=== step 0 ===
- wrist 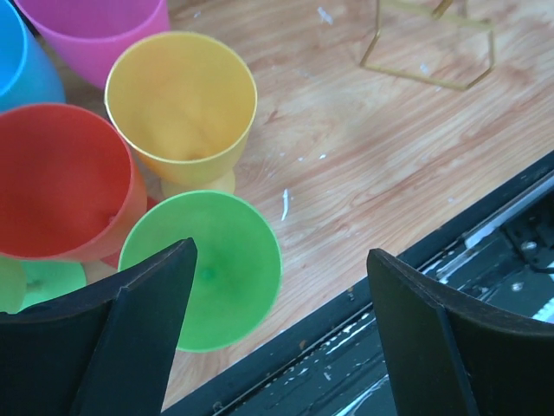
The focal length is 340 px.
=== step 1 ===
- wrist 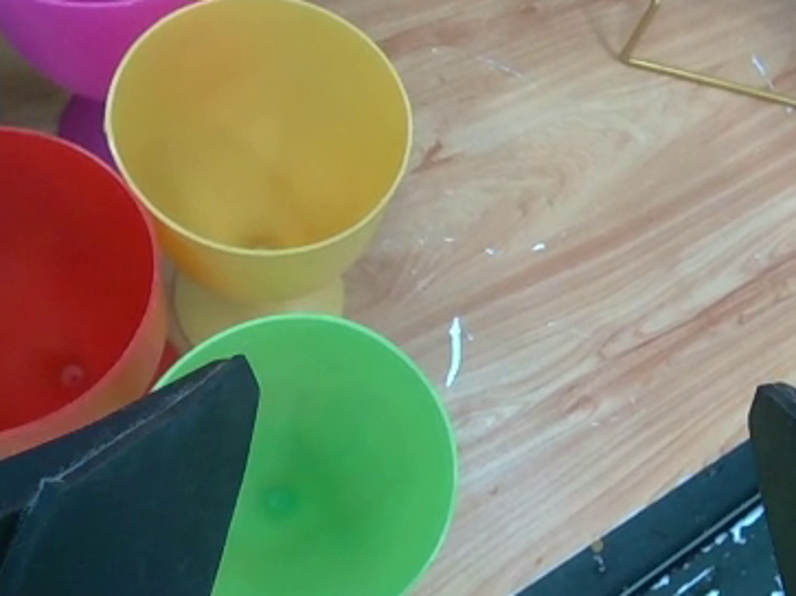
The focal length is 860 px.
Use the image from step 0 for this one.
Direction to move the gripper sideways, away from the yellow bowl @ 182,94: right.
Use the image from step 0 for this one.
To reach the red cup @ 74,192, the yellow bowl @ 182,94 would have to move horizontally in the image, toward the left.
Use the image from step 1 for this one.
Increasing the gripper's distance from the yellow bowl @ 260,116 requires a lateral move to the right.
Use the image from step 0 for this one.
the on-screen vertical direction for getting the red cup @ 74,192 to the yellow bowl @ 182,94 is up
